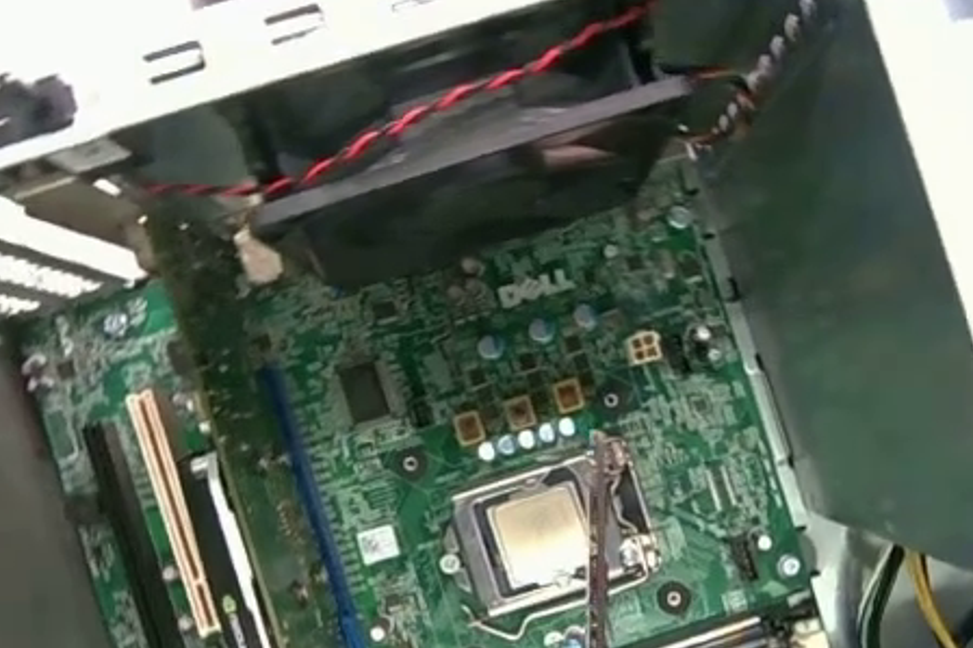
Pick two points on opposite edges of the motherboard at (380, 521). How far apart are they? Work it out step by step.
True span ≈ 24.8 cm
Endpoints: (97, 594), (766, 422)
Apparent span = √((766 - 97)² + (594 - 422)²) = 691 px
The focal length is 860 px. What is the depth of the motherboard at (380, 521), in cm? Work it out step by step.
Distance = focal length · true span / apparent span = 860 · 24.8 / 691 = 30.9 cm
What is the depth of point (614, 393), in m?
0.311
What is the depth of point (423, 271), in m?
0.308
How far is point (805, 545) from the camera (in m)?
0.322
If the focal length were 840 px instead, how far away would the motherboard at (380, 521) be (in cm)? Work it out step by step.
Distance = focal length · true span / apparent span = 840 · 24.8 / 691 = 30.1 cm
